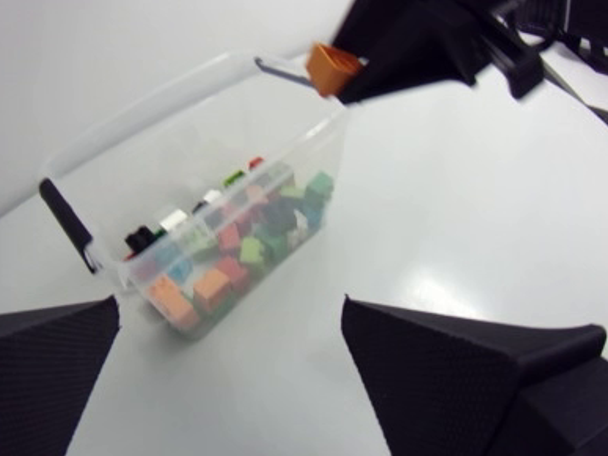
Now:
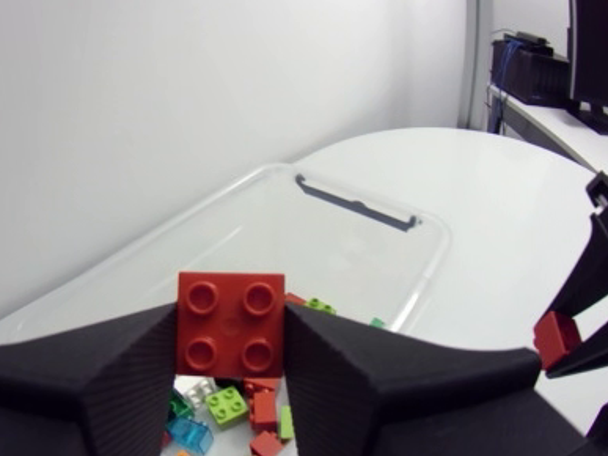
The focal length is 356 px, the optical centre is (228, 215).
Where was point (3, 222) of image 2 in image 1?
[28, 117]
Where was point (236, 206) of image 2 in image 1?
[208, 82]
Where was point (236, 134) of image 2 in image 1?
[225, 38]
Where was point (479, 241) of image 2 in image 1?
[440, 133]
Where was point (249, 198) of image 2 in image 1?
[218, 76]
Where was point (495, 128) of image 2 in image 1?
hidden
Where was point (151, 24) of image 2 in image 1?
out of view
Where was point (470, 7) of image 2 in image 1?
out of view
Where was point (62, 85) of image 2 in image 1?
[73, 4]
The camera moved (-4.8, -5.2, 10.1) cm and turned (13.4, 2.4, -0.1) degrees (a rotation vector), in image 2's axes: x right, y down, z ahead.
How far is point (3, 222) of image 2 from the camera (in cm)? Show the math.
In image 1: (28, 117)
Lens distortion: too large to triangulate
Estimated depth ~ 41.8 cm
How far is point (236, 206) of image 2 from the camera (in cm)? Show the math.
In image 1: (208, 82)
Lens distortion: too large to triangulate
Estimated depth ~ 31.7 cm
